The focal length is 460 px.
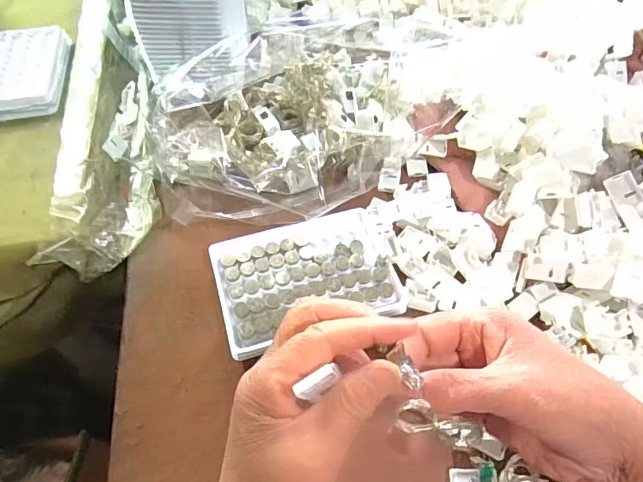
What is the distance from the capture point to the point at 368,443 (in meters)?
0.294

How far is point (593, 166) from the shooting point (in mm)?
359

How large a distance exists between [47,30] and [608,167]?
22.61 inches

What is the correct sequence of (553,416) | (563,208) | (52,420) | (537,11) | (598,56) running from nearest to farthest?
(553,416) → (563,208) → (598,56) → (537,11) → (52,420)

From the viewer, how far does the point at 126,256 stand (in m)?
0.393

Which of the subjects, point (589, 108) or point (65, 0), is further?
point (65, 0)

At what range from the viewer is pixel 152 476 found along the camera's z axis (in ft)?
0.951

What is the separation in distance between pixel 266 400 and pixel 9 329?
0.360 metres

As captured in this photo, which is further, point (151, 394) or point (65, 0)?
point (65, 0)

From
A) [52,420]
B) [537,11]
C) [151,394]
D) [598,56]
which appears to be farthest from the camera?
[52,420]

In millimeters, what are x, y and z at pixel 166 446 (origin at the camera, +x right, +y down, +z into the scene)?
(-100, 133, 300)

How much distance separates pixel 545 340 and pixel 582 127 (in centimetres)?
21.7

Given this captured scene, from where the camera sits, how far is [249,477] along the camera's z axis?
0.644 feet

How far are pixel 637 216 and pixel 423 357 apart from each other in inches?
8.75

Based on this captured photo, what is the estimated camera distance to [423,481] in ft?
0.931

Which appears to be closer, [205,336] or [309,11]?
[205,336]

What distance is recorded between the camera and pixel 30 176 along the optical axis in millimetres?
400

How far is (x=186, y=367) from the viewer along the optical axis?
33.3 centimetres

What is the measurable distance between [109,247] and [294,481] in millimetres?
271

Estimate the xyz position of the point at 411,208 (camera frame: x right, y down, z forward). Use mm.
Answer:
(77, -28, 397)

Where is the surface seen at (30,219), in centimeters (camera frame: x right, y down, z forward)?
(-23.1, -1.7, 36.8)

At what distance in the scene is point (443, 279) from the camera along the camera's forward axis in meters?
0.348

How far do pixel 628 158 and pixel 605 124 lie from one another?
3.6 centimetres
